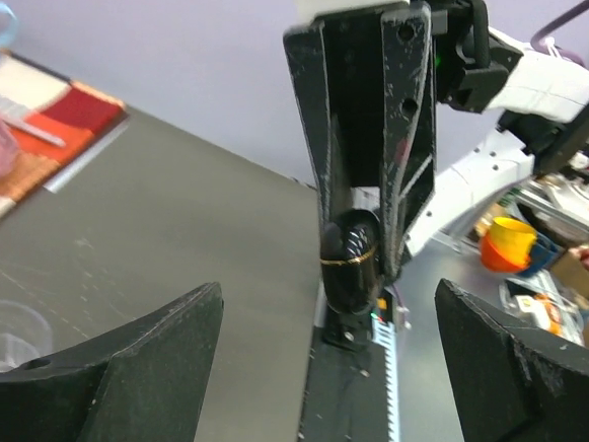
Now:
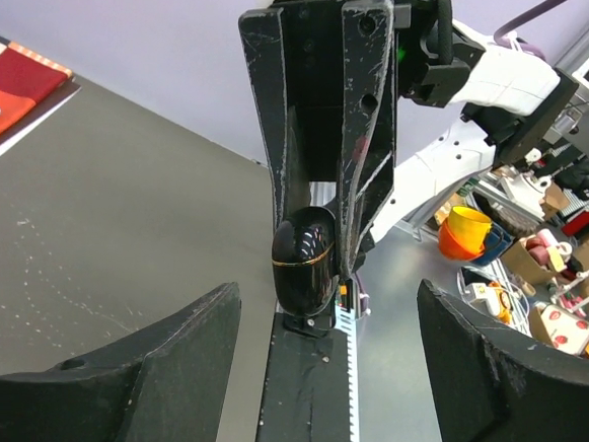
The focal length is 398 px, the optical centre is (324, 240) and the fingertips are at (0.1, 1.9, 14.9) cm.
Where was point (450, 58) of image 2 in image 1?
[487, 62]
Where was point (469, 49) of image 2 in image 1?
[507, 52]
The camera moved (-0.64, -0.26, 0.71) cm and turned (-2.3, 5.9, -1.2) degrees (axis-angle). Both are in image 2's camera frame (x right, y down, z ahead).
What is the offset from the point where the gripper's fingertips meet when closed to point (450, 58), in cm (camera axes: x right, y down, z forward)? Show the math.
In image 1: (487, 62)
Lens distortion: small
Without the rotation = (487, 62) rotated by (2.3, -5.9, 1.2) degrees = (447, 52)
Parallax in y = 52 − 58 = -6 px, too small to triangulate
Estimated depth ≈ 29.2 cm
Right of the camera ≈ 9.4 cm
Down from the camera ≈ -13.6 cm
Offset = (right, down, depth) − fingertips = (9.4, -13.6, 29.2) − (0.1, 1.9, 14.9) = (9.3, -15.5, 14.3) cm
Would closing now pinch that exact spot? no
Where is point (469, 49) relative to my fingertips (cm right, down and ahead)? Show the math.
In image 1: (507, 52)
Lens distortion: small
Without the rotation = (507, 52) rotated by (2.3, -5.9, 1.2) degrees = (466, 44)
Parallax in y = 44 − 49 = -5 px, too small to triangulate
Estimated depth ≈ 31.2 cm
Right of the camera ≈ 11.6 cm
Down from the camera ≈ -15.2 cm
Offset = (right, down, depth) − fingertips = (11.6, -15.2, 31.2) − (0.1, 1.9, 14.9) = (11.5, -17.1, 16.3) cm
Would closing now pinch that exact spot? no
